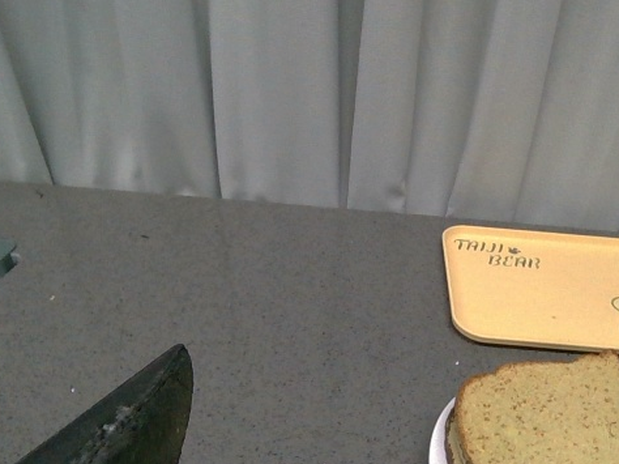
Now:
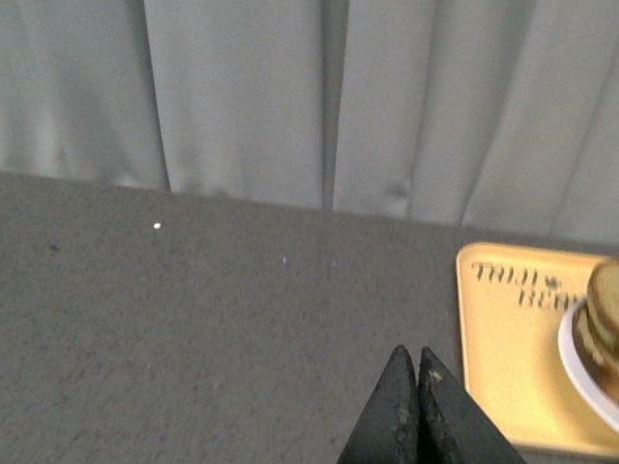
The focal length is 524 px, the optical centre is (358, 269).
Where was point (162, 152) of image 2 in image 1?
[216, 168]
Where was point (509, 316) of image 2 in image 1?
[483, 271]
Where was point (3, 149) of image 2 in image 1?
[93, 170]
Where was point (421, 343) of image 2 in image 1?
[418, 289]
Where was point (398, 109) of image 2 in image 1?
[395, 128]
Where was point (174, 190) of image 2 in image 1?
[225, 197]
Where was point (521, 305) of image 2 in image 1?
[491, 264]
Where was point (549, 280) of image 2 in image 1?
[511, 249]
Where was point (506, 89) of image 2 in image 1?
[471, 111]
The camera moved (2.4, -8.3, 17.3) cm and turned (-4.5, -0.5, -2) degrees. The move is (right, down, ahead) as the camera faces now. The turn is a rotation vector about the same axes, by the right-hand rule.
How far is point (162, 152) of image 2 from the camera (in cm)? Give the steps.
Same point in image 1: (216, 168)
Lens distortion: small
Without the rotation = (216, 168) rotated by (4.5, 0.5, 2) degrees = (223, 120)
Shift in x = 223 - 162 = 61 px
Pixels from centre = 223 - 358 = -135 px
Depth = (focal length × move right - pixels from centre × move ahead) / shift = (524 × 2.4 - (-135) × 17.3) / 61 = (1257.6 - (-2335.5)) / 61 = 3593.1 / 61 = 58.9 cm
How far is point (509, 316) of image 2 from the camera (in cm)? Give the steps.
Same point in image 1: (483, 271)
Lens distortion: small
Without the rotation = (483, 271) rotated by (4.5, 0.5, 2) degrees = (489, 234)
Shift in y = 234 - 316 = -82 px
Pixels from centre = 234 - 269 = -35 px
Depth = (focal length × move down - pixels from centre × move ahead) / shift = (524 × (-8.3) - (-35) × 17.3) / (-82) = (-4349.2 - (-605.5)) / (-82) = -3743.7 / (-82) = 45.7 cm
